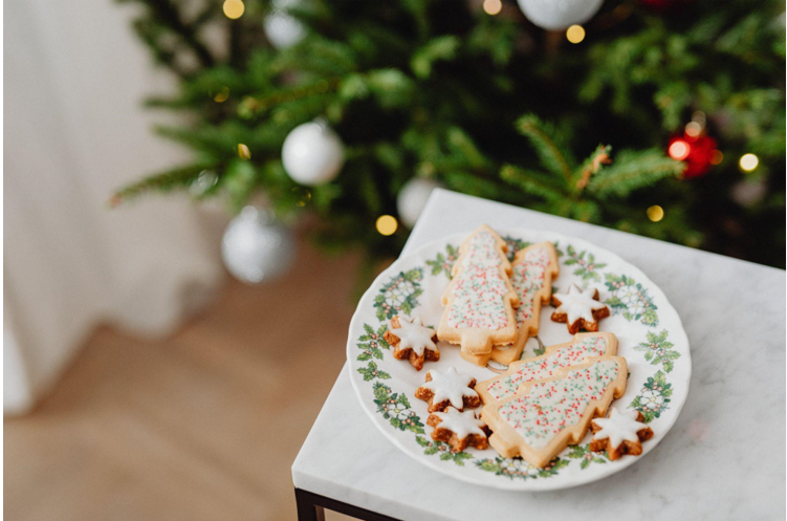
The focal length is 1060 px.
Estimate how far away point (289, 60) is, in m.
0.896
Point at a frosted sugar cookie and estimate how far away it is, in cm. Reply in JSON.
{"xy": [554, 410], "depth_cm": 59.5}
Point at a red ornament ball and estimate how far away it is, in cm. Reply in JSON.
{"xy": [693, 153], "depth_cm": 89.6}
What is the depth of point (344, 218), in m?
1.050
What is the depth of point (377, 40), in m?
0.908
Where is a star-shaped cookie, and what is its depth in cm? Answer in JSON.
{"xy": [619, 433], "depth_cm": 58.1}
